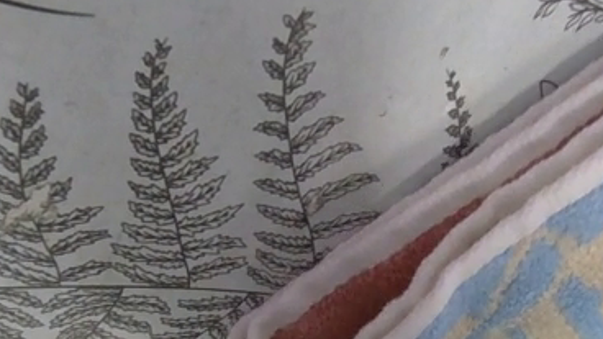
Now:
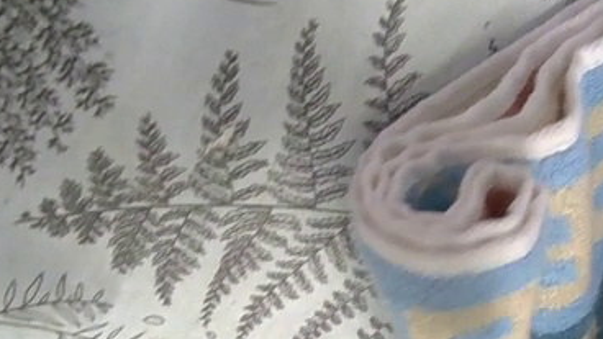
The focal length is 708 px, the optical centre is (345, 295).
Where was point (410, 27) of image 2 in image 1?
[323, 52]
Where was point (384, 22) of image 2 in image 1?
[280, 45]
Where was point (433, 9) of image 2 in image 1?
[360, 27]
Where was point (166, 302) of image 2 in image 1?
out of view
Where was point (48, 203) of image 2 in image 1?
out of view
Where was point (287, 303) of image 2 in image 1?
out of view
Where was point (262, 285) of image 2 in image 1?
out of view
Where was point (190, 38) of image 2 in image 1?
out of view
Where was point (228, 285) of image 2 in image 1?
out of view
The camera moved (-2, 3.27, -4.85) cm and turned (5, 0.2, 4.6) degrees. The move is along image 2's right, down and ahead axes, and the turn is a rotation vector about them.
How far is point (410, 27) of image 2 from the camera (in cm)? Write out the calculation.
Same point in image 1: (323, 52)
Lens distortion: small
With the camera's turn undone = (323, 52) rotated by (-5, -0.2, -4.6) degrees = (305, 122)
Disparity in x = 305 - 410 = -105 px
Pixels from centre = 305 - 345 = -40 px
Depth = (focal length * move right - pixels from centre * move ahead) / disparity = (708 * (-2) - (-40) * (-4.85)) / (-105) = (-1416 - 194) / (-105) = -1610 / (-105) = 15.3 cm
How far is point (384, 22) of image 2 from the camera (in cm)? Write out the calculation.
Same point in image 1: (280, 45)
Lens distortion: small
With the camera's turn undone = (280, 45) rotated by (-5, -0.2, -4.6) degrees = (262, 118)
Disparity in x = 262 - 384 = -122 px
Pixels from centre = 262 - 345 = -83 px
Depth = (focal length * move right - pixels from centre * move ahead) / disparity = (708 * (-2) - (-83) * (-4.85)) / (-122) = (-1416 - 402.55) / (-122) = -1818.55 / (-122) = 14.9 cm
